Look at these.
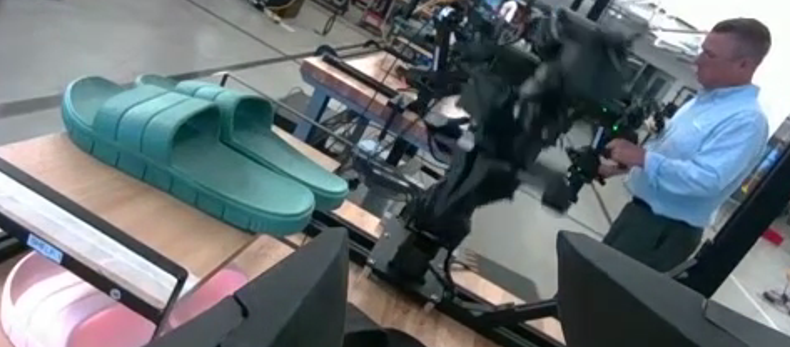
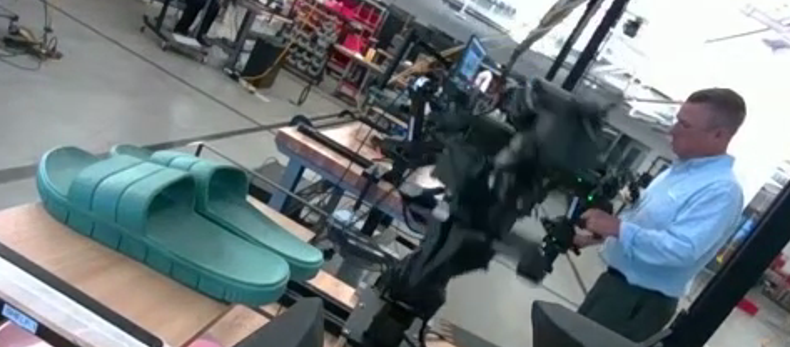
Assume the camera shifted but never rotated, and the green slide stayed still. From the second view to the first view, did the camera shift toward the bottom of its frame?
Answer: yes
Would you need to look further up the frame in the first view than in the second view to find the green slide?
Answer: yes
